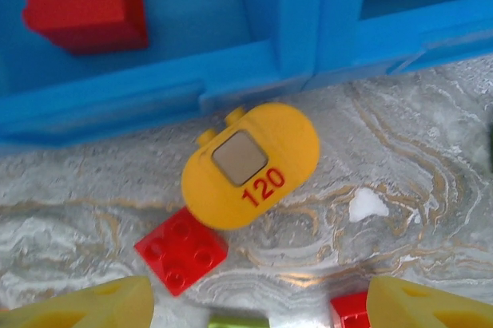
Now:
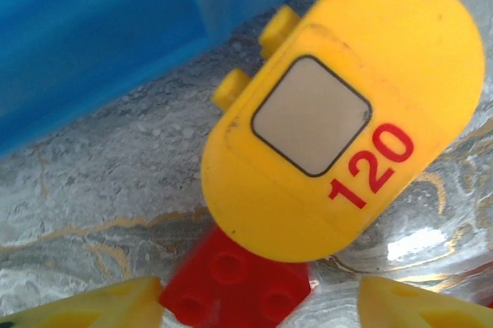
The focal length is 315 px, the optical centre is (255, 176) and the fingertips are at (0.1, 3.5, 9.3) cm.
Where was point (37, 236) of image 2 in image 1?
[64, 200]
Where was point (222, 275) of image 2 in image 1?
[177, 236]
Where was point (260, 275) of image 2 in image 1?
[199, 241]
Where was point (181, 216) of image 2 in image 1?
[160, 206]
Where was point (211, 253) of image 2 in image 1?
[174, 220]
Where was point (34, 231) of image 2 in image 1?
[63, 196]
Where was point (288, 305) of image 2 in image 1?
[210, 261]
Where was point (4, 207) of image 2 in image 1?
[49, 177]
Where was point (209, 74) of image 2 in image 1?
[197, 128]
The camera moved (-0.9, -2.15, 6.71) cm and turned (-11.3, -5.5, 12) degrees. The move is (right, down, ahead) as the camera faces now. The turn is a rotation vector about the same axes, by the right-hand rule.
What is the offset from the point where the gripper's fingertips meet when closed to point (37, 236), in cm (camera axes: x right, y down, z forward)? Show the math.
Same point in image 1: (64, 200)
Lens distortion: small
Without the rotation = (64, 200) rotated by (11.3, 5.5, -12) degrees = (106, 173)
Parallax in x = 106 − 37 = 69 px
Pixels from centre = 106 − 255 = -149 px
Depth = (focal length × move right − pixels from centre × move ahead) ÷ parallax = (315 × (-0.9) − (-149) × 6.71) ÷ 69 = (-283.5 − (-999.79)) ÷ 69 = 716.29 ÷ 69 = 10.4 cm
Right of the camera = (x − centre x) × depth ÷ focal length = (37 − 255) × 10.4 ÷ 315 = -7.2 cm
Down from the camera = (y − centre y) × depth ÷ focal length = (236 − 176) × 10.4 ÷ 315 = 2.0 cm
Offset = (right, down, depth) − fingertips = (-7.2, 2.0, 10.4) − (0.1, 3.5, 9.3) = (-7.3, -1.5, 1.1) cm
Between the fingers? no
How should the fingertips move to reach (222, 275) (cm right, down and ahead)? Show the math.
Same point in image 1: (177, 236)
Lens distortion: small
Without the rotation = (177, 236) rotated by (11.3, 5.5, -12) degrees = (217, 184)
Parallax in y = 184 − 275 = -91 px
Pixels from centre = 184 − 176 = 8 px
Depth = (focal length × move down − pixels from centre × move ahead) ÷ parallax = (315 × (-2.15) − 8 × 6.71) ÷ (-91) = (-677.25 − 53.68) ÷ (-91) = -730.93 ÷ (-91) = 8.0 cm
Right of the camera = (x − centre x) × depth ÷ focal length = (222 − 255) × 8.0 ÷ 315 = -0.8 cm
Down from the camera = (y − centre y) × depth ÷ focal length = (275 − 176) × 8.0 ÷ 315 = 2.5 cm
Offset = (right, down, depth) − fingertips = (-0.8, 2.5, 8.0) − (0.1, 3.5, 9.3) = (-0.9, -1.0, -1.3) cm
Between the fingers? maybe
